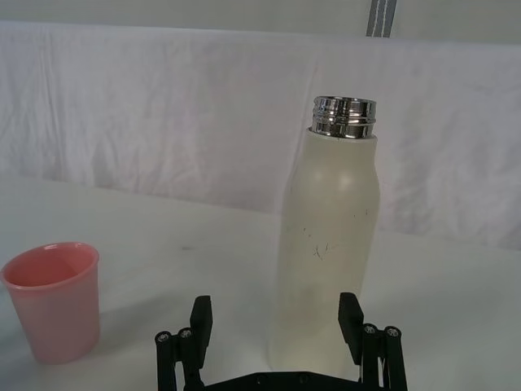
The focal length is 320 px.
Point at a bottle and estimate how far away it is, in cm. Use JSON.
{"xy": [331, 199], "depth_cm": 20.0}
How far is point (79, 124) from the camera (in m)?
0.685
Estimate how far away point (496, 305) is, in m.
0.380
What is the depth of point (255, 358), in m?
0.288
